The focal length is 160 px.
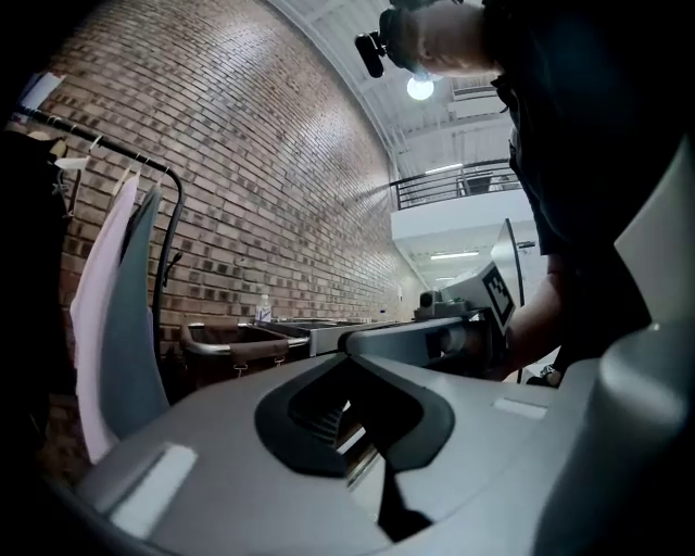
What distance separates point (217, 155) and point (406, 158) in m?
4.981

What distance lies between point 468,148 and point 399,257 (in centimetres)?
397.7

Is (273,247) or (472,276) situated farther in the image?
(273,247)

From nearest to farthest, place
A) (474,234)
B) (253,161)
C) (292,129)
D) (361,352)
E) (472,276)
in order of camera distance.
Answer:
(361,352), (472,276), (253,161), (292,129), (474,234)

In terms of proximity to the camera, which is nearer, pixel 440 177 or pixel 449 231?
pixel 449 231

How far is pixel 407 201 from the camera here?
129.98 inches

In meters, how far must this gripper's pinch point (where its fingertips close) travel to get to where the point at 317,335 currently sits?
0.422

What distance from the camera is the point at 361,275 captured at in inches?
72.95

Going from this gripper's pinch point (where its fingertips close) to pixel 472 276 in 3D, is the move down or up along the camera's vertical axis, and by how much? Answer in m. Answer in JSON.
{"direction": "up", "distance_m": 0.053}

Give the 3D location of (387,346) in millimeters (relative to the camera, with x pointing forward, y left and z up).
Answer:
(105, -27, -48)

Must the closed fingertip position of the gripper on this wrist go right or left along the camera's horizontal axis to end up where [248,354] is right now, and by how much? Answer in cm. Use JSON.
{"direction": "left", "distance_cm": 23.2}

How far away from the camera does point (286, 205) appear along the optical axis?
1001 millimetres

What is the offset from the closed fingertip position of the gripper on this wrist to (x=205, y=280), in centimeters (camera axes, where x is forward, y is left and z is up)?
(47.4, 62.7, 3.4)

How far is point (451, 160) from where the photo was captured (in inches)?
145.48

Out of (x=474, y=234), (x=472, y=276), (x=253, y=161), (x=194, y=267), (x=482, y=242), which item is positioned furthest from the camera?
(x=482, y=242)

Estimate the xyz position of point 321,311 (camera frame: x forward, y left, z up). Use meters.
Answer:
(1.241, 0.201, -0.269)

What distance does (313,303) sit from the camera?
1165mm

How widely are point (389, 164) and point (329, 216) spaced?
3.704 meters

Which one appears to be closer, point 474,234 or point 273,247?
point 273,247

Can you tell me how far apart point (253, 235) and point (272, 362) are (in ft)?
2.272

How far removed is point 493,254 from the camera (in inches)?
64.02

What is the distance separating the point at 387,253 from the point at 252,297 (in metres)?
2.368

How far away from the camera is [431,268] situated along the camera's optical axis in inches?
187.40

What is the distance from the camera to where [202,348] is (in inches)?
10.33

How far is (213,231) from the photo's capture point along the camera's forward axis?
2.030 feet

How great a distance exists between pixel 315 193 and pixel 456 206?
8.731 ft

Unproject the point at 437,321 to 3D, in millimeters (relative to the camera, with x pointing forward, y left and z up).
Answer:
(126, -75, -38)
